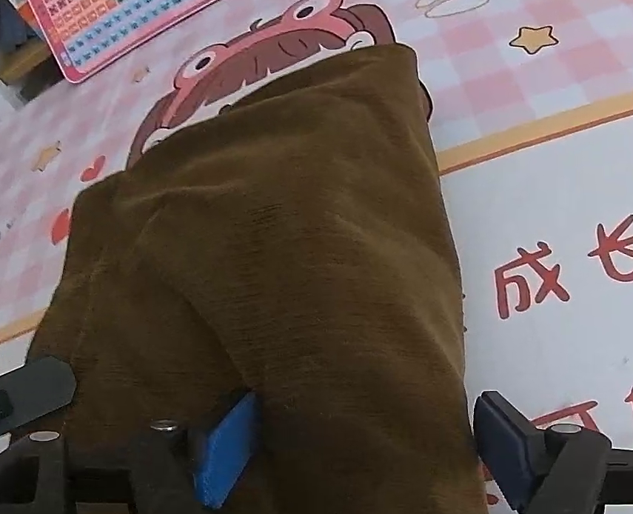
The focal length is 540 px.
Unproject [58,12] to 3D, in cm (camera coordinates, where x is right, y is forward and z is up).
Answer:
(-26.6, 48.0, 24.8)

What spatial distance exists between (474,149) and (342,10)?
18.2 cm

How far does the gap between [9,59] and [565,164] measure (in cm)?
67.0

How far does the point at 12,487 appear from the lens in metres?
0.074

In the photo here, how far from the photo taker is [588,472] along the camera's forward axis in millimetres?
73

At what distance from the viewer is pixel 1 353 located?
321 mm

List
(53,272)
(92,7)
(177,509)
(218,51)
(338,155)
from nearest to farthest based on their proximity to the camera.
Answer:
(177,509), (338,155), (53,272), (218,51), (92,7)

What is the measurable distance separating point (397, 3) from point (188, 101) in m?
0.159

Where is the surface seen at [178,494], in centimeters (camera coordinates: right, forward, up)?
(-2.0, 7.2, -3.4)

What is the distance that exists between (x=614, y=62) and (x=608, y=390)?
0.163 m

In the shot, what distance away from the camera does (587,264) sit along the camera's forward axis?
18.2 cm

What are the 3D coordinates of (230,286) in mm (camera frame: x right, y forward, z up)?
(-24, 156, -8)

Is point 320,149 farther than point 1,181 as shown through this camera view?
No

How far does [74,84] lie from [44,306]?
1.009ft

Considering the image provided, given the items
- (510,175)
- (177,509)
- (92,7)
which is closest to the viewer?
(177,509)

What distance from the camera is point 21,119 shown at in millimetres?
559

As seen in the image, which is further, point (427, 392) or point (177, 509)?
point (427, 392)

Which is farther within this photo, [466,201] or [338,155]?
[466,201]

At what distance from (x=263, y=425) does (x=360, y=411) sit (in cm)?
2.6

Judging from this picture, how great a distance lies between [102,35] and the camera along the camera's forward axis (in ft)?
1.605

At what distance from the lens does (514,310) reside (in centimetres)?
18.6

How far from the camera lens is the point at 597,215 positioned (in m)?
0.191

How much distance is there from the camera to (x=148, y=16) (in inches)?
18.82
